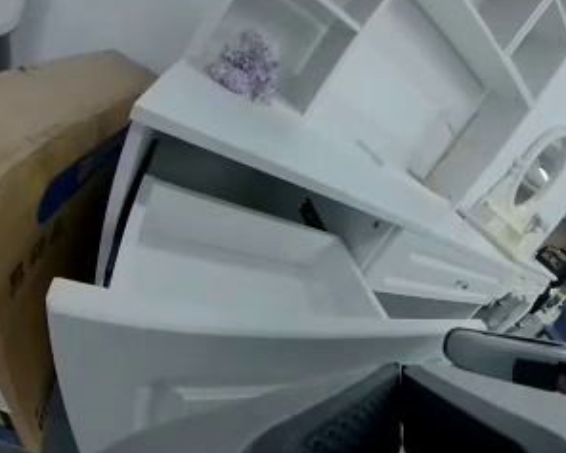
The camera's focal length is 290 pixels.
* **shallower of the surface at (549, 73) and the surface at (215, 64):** surface at (215, 64)
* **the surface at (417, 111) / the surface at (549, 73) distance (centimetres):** 54.8
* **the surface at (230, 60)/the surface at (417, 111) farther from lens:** surface at (417, 111)
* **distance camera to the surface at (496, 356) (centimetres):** 13.4
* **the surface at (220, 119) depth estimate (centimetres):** 36.1
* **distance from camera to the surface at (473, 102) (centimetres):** 96.1
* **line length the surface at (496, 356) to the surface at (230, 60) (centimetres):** 60.1
